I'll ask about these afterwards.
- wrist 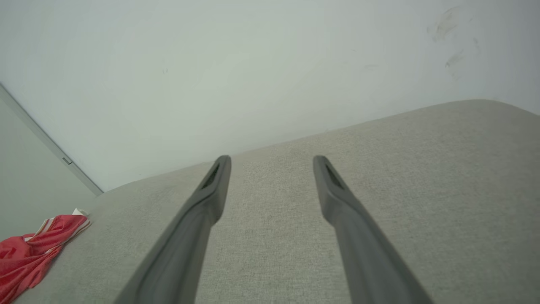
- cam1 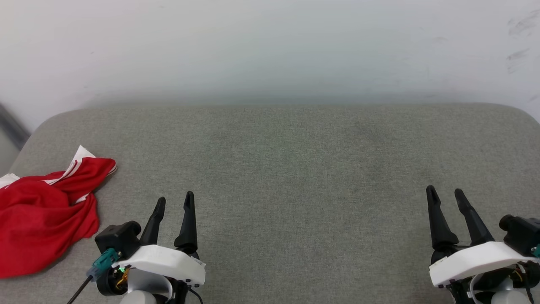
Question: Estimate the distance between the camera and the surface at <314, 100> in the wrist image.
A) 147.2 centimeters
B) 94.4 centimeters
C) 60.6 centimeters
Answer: C) 60.6 centimeters

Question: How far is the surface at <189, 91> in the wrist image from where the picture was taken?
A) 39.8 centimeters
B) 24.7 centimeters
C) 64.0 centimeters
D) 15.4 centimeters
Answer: C) 64.0 centimeters

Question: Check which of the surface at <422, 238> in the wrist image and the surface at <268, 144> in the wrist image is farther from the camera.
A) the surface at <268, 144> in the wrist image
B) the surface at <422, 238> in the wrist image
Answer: A) the surface at <268, 144> in the wrist image

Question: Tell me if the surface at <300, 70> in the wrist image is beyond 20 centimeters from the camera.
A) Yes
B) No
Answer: A) Yes

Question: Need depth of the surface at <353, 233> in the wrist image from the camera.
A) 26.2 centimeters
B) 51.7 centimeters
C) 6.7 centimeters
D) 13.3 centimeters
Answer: C) 6.7 centimeters

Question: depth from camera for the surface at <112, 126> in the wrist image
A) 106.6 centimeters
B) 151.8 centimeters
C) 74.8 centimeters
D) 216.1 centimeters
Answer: C) 74.8 centimeters

